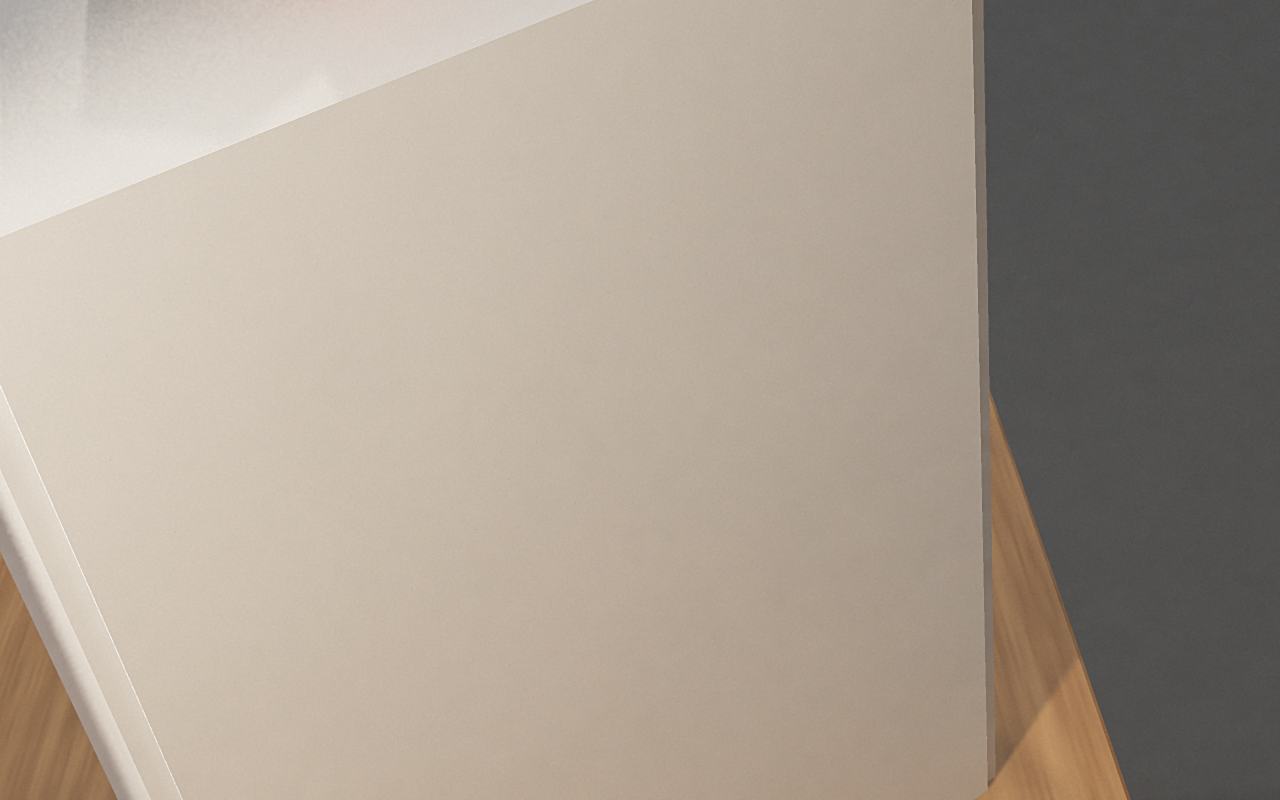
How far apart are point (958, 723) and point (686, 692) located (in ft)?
0.540

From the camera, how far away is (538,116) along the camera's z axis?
47.6 centimetres

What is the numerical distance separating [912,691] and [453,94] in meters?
0.354

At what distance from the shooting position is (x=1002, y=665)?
831mm

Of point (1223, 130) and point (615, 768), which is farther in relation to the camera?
point (1223, 130)

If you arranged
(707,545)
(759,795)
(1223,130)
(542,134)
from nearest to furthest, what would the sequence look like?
(542,134)
(707,545)
(759,795)
(1223,130)

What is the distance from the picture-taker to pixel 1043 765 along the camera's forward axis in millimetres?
780

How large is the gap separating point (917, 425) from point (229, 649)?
0.857ft

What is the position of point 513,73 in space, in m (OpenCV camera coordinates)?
(-0.034, -0.087, 0.466)

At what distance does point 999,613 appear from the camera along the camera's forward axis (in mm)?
859

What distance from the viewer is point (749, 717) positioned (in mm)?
652

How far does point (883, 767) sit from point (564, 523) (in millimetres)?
236

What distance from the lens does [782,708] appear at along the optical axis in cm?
66.1

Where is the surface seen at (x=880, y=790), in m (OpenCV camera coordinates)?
(0.100, 0.162, 0.725)

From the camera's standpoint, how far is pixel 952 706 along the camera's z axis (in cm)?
72.6

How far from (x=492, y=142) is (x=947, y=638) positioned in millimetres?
327

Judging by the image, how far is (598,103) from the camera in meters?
0.486

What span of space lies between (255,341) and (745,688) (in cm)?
26.1

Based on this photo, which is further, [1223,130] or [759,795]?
[1223,130]

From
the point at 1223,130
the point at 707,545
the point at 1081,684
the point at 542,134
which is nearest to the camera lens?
the point at 542,134

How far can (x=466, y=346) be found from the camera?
19.62 inches

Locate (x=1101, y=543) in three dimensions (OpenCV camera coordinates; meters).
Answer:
(0.502, 0.156, 1.894)
